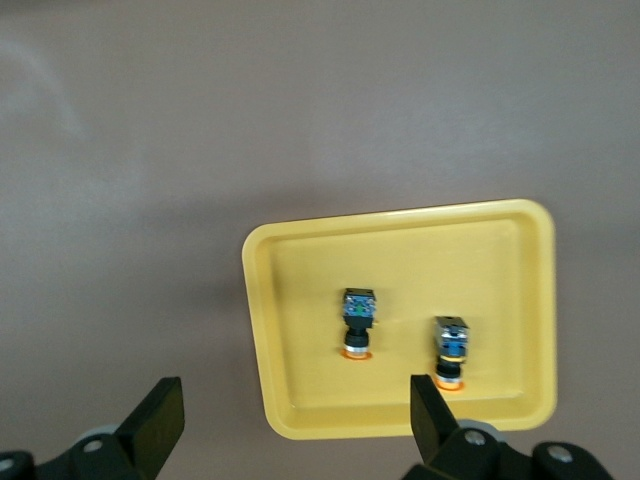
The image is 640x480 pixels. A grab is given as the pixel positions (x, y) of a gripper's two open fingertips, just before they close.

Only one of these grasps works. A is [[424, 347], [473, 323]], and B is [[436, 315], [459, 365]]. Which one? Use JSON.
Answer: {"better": "A", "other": "finger_hits_object"}

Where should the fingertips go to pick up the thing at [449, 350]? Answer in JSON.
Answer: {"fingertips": [[425, 351], [469, 352]]}

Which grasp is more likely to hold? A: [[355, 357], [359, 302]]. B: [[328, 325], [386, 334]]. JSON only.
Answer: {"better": "B", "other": "finger_hits_object"}

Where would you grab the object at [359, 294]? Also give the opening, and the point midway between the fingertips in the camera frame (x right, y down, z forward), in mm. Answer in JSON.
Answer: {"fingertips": [[336, 320], [381, 323]], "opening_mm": 53, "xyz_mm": [43, 94, 454]}

